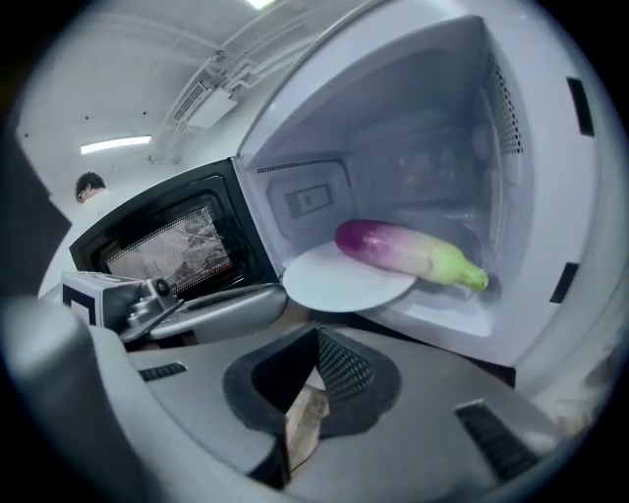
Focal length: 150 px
| Euclidean the surface at column 280, row 194–the surface at column 204, row 155 | 3.738 meters |
| the surface at column 431, row 317 / the surface at column 388, row 135 distance | 0.313 meters |
| the surface at column 380, row 176 camera depth | 0.309 meters |
| the surface at column 314, row 199 depth (from camera) | 0.331 meters |
